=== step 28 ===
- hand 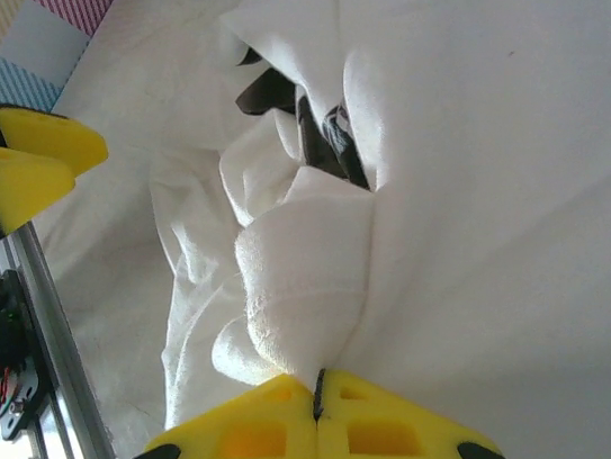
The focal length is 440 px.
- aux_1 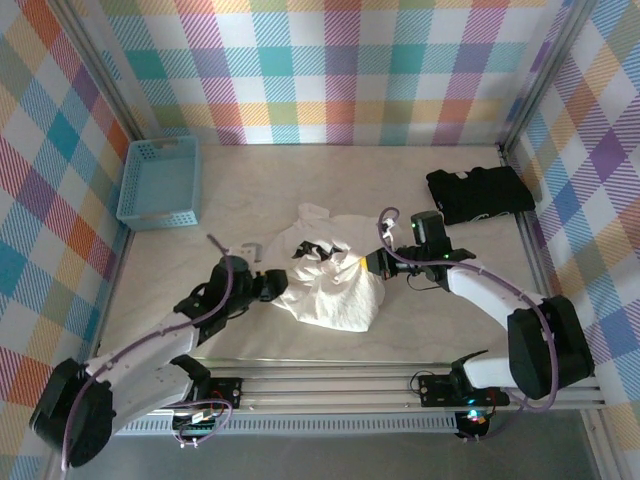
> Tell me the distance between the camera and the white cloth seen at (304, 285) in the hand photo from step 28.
92 mm.
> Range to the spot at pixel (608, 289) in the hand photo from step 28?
161 mm.
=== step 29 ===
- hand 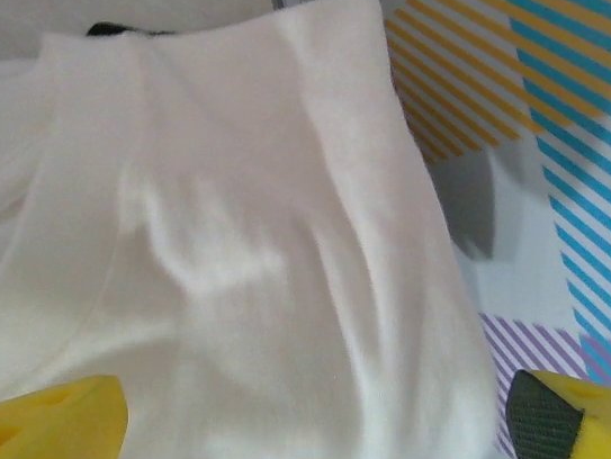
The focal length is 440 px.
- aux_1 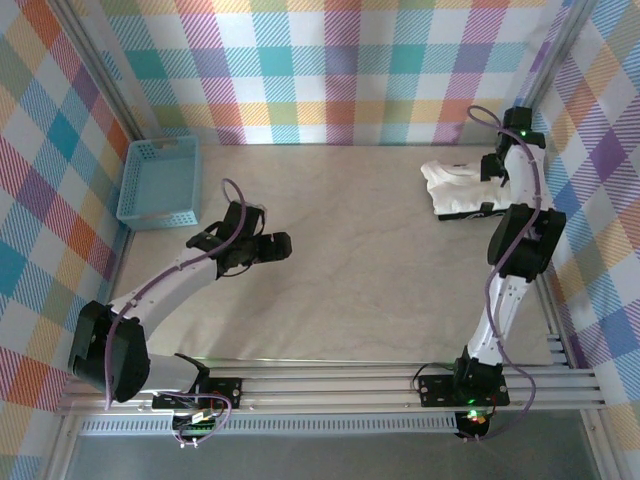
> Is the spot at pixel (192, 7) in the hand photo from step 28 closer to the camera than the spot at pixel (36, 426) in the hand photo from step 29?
No.
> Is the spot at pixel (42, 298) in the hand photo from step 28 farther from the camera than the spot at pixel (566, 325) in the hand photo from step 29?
Yes.
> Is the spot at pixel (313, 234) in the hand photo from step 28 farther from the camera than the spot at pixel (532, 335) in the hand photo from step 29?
No.
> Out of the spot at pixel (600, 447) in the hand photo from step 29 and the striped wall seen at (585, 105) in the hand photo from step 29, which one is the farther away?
The striped wall seen at (585, 105) in the hand photo from step 29.
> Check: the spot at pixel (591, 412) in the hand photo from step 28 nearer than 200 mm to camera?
Yes.
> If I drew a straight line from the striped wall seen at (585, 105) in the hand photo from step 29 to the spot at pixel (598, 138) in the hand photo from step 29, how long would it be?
13 mm.
